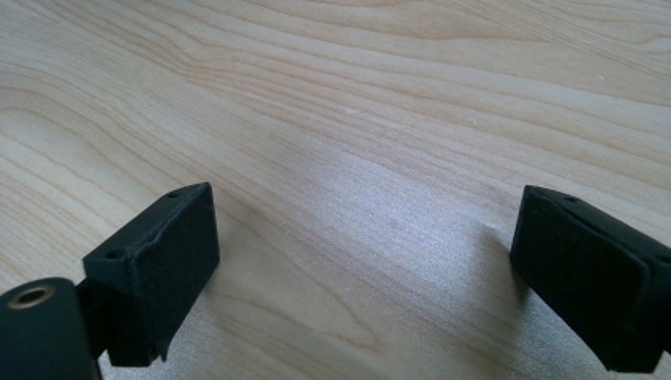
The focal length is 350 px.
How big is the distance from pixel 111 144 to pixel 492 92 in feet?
0.450

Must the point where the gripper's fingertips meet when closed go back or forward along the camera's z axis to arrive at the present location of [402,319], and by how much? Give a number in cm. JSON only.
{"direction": "back", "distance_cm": 1.9}

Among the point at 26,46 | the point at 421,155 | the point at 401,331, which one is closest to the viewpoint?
the point at 401,331

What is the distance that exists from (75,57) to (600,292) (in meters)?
0.183

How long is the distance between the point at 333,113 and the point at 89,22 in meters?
0.113

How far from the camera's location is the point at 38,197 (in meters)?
0.109

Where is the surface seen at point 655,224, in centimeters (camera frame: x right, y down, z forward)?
(9.9, 1.1, 10.5)

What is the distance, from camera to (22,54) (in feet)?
0.446

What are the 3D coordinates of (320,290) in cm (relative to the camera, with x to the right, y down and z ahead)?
(-0.4, 2.8, 9.6)

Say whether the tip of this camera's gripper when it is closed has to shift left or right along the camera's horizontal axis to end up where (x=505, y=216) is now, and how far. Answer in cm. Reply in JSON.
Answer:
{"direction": "right", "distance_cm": 4.4}

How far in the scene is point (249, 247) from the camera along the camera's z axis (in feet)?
0.333

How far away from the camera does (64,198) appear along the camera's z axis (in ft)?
0.357

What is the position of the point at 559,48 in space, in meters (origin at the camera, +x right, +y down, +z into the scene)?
(0.090, -0.057, 0.137)

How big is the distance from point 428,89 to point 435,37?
0.094ft

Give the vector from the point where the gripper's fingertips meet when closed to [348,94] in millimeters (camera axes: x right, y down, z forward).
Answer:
(-4, -42, 14)

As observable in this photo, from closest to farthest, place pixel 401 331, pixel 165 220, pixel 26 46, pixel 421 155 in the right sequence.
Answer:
1. pixel 165 220
2. pixel 401 331
3. pixel 421 155
4. pixel 26 46

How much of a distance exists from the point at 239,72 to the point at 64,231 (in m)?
0.079

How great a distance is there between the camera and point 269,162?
114 millimetres

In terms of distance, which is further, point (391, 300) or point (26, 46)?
point (26, 46)

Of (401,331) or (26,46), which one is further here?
(26,46)

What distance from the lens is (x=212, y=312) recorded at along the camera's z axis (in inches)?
3.68

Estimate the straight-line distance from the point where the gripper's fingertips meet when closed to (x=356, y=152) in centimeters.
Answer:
1.9

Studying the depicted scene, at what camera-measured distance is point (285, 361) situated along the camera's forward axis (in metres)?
0.088

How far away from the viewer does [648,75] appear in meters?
0.131

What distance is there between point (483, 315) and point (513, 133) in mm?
64

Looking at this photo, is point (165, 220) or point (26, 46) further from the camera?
point (26, 46)

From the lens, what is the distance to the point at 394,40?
0.456 feet
